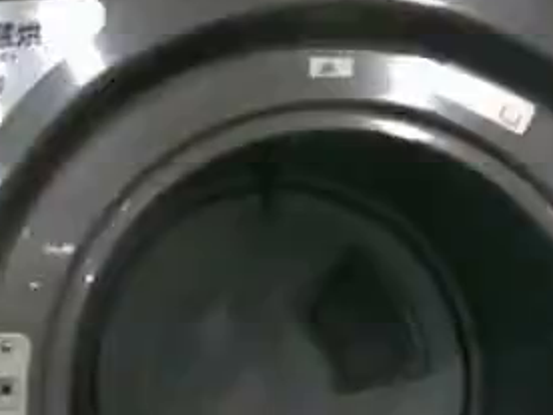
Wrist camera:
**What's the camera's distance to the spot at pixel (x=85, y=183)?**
13.2cm

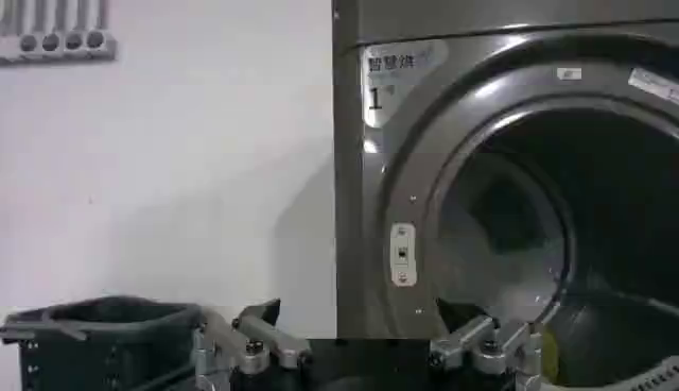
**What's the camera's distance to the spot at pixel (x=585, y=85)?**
14.3cm

